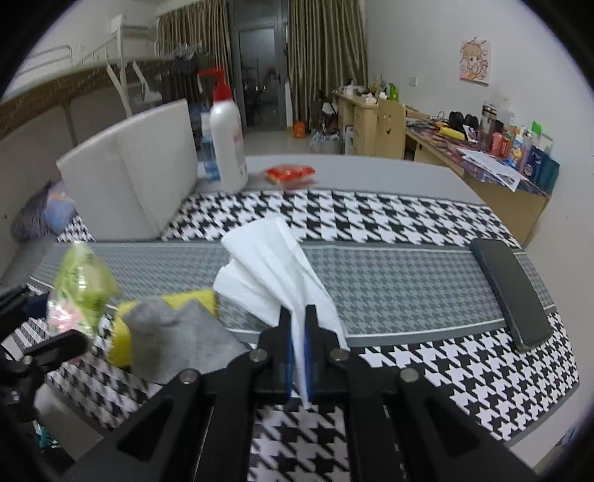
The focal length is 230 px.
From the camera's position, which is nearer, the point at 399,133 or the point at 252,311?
the point at 252,311

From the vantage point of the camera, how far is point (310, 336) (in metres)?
0.090

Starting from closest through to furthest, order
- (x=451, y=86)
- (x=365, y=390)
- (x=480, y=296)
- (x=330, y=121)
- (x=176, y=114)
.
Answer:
(x=365, y=390), (x=480, y=296), (x=176, y=114), (x=451, y=86), (x=330, y=121)

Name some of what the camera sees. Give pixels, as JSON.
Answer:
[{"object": "black flat case", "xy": [511, 293]}]

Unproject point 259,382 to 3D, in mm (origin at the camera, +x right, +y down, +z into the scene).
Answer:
(-13, 45, 69)

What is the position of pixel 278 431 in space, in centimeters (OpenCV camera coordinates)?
(-1.3, 11.9, 11.7)

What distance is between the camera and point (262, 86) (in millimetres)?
2984

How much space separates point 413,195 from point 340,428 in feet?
1.110

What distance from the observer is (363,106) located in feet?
4.559

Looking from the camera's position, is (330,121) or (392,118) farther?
(330,121)

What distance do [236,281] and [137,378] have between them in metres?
0.132

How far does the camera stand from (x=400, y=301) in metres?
0.190

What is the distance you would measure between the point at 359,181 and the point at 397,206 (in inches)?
3.39

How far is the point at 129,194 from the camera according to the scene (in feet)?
0.702

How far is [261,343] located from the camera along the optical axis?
0.290ft

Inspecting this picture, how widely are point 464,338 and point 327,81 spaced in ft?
12.376

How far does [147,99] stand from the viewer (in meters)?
1.324

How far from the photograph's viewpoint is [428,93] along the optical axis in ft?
4.111
